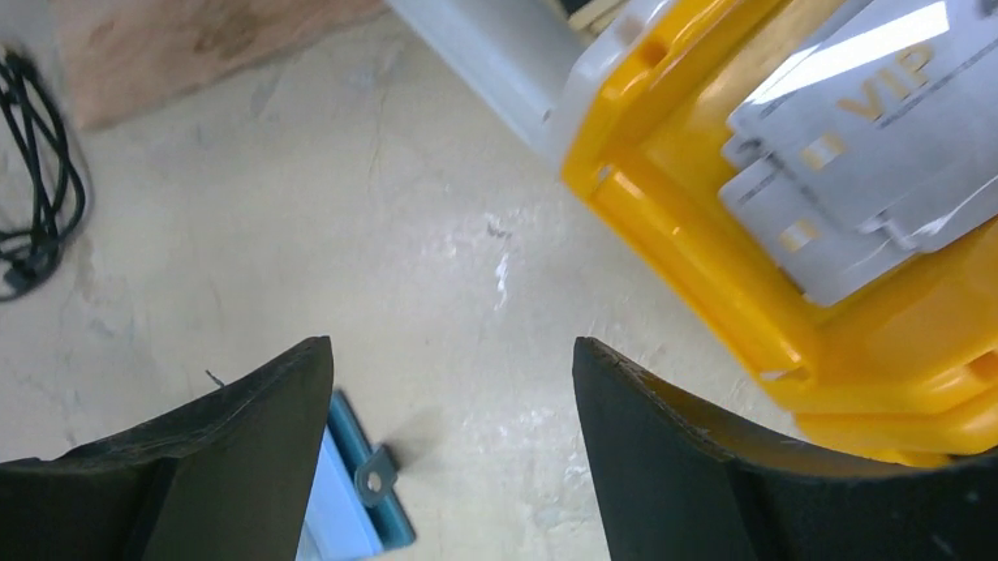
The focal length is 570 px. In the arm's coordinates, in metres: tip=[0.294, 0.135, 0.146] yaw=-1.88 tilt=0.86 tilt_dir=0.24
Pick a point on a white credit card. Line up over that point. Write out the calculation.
White credit card: at (831, 260)
Going straight down, the gripper lands at: (601, 284)
Offset right in the picture ≈ 0.088 m
Offset up in the picture ≈ 0.019 m
Picture right, in the arm's axes = (cos(yaw), sin(yaw)) = (cos(-1.88), sin(-1.88)) = (-0.304, -0.953)
Picture up, in the arm's axes = (-sin(yaw), cos(yaw)) = (0.953, -0.304)
Move = offset right * picture right + offset up * picture up = 0.088 * (-0.304, -0.953) + 0.019 * (0.953, -0.304) = (-0.009, -0.090) m
Goal = tip + move = (0.294, 0.135) + (-0.009, -0.090) = (0.285, 0.045) m
Length of the move = sqrt((-0.009)^2 + (-0.090)^2) = 0.090 m
Lined up before the move (within 0.02 m)? 0.090 >= 0.02, so no
